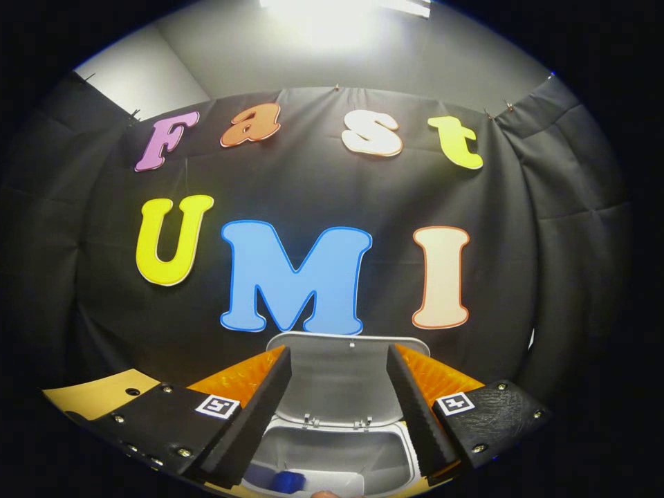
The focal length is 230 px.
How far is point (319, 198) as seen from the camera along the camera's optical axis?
51.8cm

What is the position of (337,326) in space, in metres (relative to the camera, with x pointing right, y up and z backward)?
(0.012, -0.197, -0.465)

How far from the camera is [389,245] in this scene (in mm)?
495

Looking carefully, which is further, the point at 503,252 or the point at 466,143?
the point at 466,143

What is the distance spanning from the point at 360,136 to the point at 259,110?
391 mm

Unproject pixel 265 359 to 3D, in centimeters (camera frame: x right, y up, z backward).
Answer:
(-4.6, -8.4, -12.7)

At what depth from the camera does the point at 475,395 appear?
0.057 meters

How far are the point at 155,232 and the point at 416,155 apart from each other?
804 mm

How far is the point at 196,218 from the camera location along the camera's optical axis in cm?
51.0

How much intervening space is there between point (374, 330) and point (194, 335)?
1.529 feet

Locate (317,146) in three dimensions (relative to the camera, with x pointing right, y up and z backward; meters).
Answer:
(-0.042, 0.325, -0.552)

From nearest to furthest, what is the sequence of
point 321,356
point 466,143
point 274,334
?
point 321,356 → point 274,334 → point 466,143

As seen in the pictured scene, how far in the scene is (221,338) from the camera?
0.457 m

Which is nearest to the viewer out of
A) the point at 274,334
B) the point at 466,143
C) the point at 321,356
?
the point at 321,356

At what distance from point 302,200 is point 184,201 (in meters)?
0.360

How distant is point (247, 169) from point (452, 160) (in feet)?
1.946

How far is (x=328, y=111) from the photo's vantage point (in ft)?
1.926

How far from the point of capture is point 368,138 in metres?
0.556

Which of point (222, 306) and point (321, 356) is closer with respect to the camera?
point (321, 356)

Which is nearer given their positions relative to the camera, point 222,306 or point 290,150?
point 222,306

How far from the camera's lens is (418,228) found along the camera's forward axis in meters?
0.501

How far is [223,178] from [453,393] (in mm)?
663

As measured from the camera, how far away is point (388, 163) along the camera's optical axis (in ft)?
1.757
